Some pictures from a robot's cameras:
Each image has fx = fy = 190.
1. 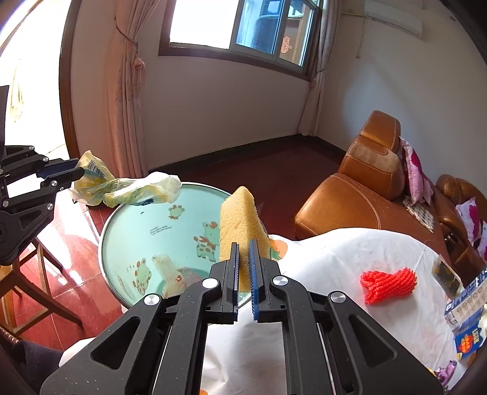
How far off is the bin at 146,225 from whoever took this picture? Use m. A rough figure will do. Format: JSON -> {"result_m": 0.29}
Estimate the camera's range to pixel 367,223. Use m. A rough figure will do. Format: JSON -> {"result_m": 0.67}
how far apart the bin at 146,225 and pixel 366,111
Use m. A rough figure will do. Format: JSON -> {"result_m": 2.62}
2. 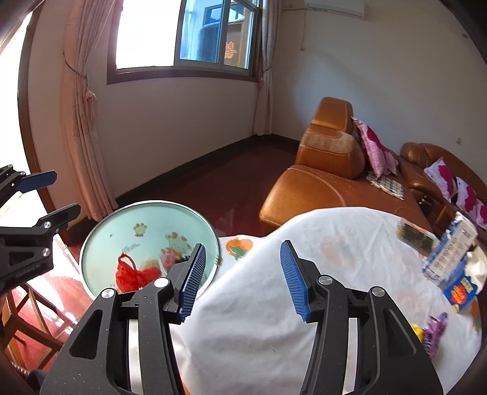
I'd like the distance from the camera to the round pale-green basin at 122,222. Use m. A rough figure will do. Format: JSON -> {"result_m": 0.30}
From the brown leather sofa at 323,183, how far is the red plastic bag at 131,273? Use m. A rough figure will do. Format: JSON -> {"result_m": 0.91}
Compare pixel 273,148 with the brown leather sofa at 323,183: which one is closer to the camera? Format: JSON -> {"result": "brown leather sofa at 323,183"}
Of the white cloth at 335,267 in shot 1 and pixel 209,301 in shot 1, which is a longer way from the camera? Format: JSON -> {"result": "white cloth at 335,267 in shot 1"}
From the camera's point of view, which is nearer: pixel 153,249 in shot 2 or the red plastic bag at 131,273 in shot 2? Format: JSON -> {"result": "red plastic bag at 131,273 in shot 2"}
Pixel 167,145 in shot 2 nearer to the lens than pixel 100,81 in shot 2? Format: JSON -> {"result": false}
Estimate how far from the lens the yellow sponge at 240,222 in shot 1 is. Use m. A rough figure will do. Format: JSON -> {"result_m": 0.14}
